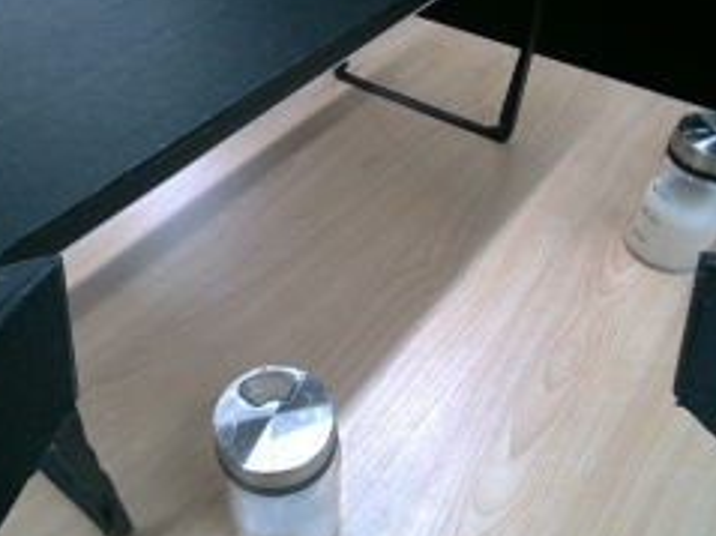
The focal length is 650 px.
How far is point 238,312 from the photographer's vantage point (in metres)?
0.527

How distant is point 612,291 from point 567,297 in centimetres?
4.0

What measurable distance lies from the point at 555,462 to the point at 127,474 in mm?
286

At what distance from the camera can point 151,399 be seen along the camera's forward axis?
0.467 metres

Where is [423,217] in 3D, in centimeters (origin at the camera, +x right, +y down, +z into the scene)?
(6.0, -4.8, 61.7)

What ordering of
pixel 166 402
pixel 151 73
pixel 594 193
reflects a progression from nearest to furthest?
pixel 151 73 → pixel 166 402 → pixel 594 193

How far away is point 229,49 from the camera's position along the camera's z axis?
35.4cm

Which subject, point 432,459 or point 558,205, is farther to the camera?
point 558,205

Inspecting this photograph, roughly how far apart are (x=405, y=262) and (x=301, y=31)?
0.254 meters

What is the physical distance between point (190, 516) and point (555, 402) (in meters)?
0.264

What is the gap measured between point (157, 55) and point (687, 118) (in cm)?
42.8

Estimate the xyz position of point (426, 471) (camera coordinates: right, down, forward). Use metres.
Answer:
(0.044, 0.134, 0.441)

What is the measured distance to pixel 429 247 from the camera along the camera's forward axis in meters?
0.588

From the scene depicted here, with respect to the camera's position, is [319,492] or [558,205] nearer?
[319,492]

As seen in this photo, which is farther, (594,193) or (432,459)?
(594,193)

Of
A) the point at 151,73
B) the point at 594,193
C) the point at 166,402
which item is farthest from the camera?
the point at 594,193

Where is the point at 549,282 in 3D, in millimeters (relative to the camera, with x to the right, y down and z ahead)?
(160, 12, 564)

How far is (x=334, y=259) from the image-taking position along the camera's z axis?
1.880ft

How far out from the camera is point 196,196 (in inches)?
24.64

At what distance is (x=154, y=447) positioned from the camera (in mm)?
443

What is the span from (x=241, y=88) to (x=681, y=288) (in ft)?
1.375

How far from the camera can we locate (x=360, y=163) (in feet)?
2.197

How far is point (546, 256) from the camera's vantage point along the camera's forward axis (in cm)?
58.7
